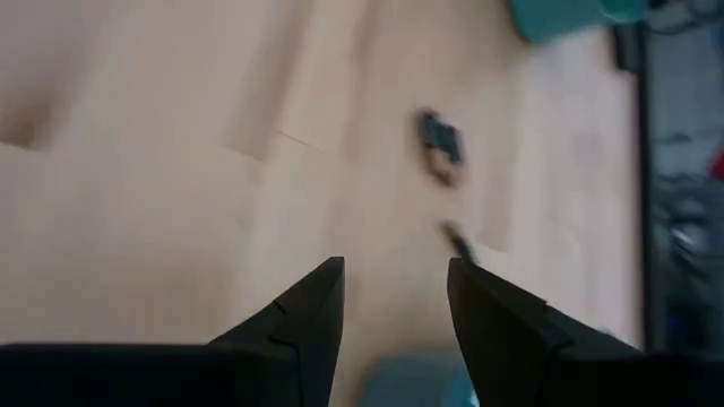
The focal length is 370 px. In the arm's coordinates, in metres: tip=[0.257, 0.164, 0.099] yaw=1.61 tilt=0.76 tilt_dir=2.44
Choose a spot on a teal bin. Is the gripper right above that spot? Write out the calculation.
Teal bin: at (546, 18)
Spot straight below the gripper: (272, 269)
Error right in the image ≈ 0.257 m
Error up in the image ≈ 0.244 m
Image right, in the arm's axes = (cos(yaw), sin(yaw)) = (cos(1.61), sin(1.61)) = (-0.039, 0.999)
Image up, in the arm's axes = (-sin(yaw), cos(yaw)) = (-0.999, -0.039)
Move = error right × image right + error up × image up = 0.257 × (-0.039, 0.999) + 0.244 × (-0.999, -0.039) = (-0.254, 0.247) m
New position = tip + move = (0.257, 0.164) + (-0.254, 0.247) = (0.003, 0.411) m
Length of the move = √((-0.254)² + 0.247²) = 0.354 m
Lined up (within 0.02 m)? 0.354 ≥ 0.02, so no
